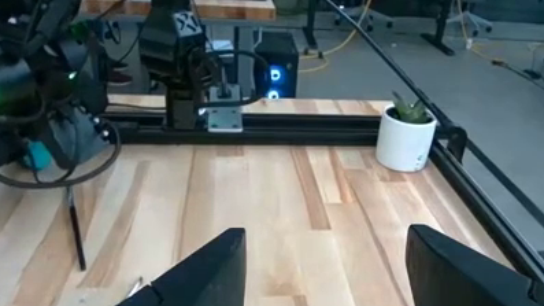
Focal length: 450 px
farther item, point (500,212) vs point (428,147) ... Point (428,147).
